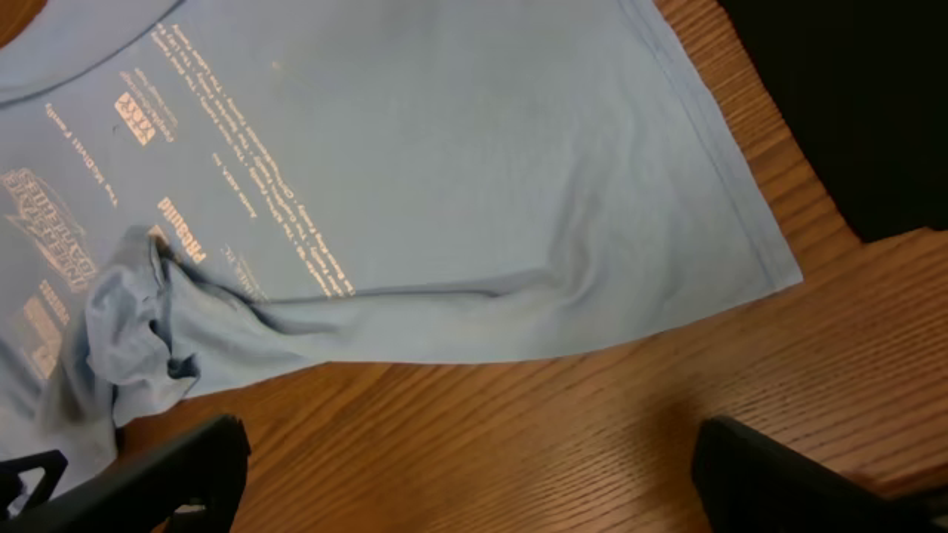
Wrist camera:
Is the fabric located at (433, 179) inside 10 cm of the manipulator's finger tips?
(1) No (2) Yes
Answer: (1)
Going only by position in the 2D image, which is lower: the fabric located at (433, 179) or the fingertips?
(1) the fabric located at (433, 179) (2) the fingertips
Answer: (2)
